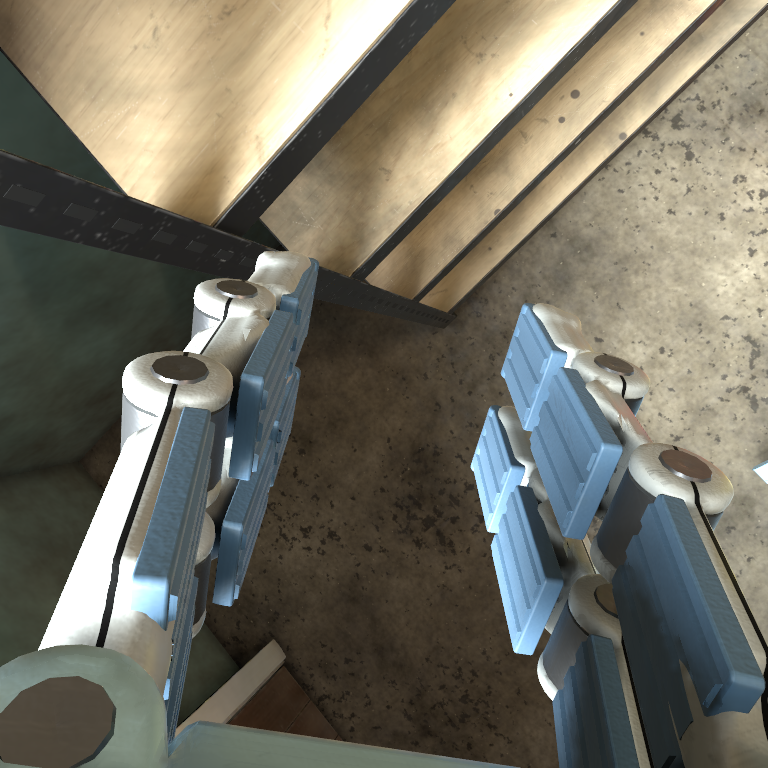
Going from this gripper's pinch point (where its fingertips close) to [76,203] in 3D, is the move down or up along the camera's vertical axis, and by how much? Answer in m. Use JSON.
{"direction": "up", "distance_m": 0.099}

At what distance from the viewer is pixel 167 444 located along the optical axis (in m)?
0.080

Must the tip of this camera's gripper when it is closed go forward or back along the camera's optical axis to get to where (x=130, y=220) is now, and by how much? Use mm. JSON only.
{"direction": "forward", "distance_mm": 244}

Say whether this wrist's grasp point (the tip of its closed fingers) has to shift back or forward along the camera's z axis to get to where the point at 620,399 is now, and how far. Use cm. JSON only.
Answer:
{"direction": "back", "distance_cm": 2.7}

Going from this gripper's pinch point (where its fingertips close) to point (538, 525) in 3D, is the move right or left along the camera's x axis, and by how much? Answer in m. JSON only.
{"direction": "right", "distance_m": 0.026}

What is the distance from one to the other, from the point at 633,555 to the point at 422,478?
137.5 centimetres

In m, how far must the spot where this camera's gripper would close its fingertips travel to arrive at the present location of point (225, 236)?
0.372

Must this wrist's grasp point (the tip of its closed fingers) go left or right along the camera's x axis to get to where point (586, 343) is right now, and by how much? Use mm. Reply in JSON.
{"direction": "right", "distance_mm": 39}

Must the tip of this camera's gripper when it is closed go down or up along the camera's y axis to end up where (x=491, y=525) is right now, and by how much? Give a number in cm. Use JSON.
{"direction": "down", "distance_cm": 2.7}

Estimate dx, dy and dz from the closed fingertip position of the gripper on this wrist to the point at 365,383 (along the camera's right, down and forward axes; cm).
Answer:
(-4.5, -0.7, 133.7)

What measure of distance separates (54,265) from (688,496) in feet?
3.633

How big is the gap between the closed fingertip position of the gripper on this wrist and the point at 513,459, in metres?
0.027

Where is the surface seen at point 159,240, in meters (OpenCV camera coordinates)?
(-0.143, -0.091, 0.429)

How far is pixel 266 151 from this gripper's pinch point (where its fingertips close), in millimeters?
355

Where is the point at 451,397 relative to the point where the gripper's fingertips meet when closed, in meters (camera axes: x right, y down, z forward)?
(0.140, 0.023, 1.286)

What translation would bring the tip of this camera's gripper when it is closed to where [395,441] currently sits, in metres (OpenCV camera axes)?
(0.021, 0.120, 1.323)

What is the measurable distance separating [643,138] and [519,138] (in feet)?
1.513

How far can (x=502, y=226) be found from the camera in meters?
1.295

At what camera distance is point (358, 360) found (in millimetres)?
1488

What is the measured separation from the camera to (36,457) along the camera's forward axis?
1513 mm
